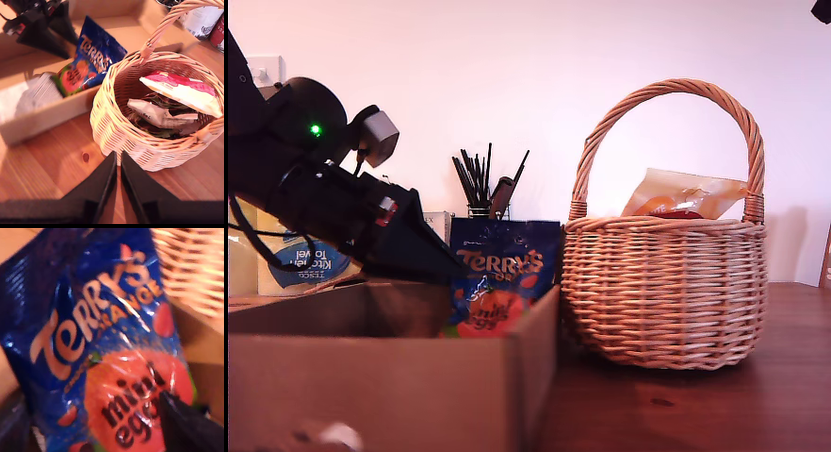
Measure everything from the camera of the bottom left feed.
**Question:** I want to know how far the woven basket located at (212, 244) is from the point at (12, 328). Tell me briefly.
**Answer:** 4.6 inches

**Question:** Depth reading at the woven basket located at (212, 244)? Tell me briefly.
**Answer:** Somewhere near 7.4 inches.

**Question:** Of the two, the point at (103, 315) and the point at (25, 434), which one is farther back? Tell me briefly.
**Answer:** The point at (103, 315) is the more distant one.

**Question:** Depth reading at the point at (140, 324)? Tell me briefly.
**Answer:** Roughly 6.1 inches.

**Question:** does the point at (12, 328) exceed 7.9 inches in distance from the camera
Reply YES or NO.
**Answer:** NO

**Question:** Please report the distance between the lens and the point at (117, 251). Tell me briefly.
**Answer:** It's about 5.9 inches away.

